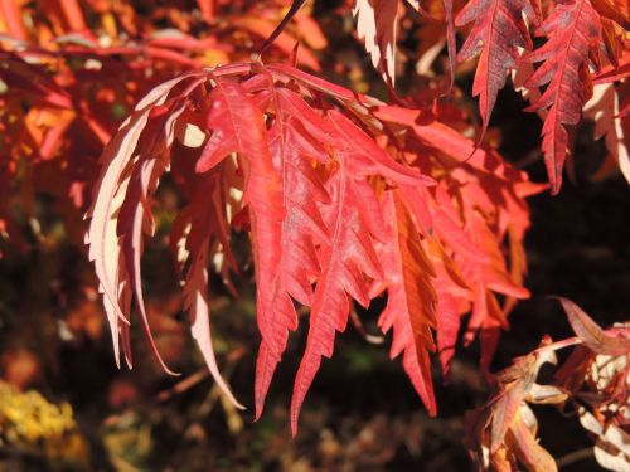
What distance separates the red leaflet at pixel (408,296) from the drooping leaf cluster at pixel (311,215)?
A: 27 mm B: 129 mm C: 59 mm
C
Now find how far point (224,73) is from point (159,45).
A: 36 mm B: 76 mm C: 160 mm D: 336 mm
C
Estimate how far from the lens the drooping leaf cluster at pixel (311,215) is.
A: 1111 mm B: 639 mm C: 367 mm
C
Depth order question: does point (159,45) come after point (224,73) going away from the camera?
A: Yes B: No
A
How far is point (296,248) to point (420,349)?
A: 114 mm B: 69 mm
B
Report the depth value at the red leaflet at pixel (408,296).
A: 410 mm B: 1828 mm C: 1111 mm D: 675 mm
A
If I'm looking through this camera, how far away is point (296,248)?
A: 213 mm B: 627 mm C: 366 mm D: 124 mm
C
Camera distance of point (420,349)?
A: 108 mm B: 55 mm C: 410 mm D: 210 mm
C
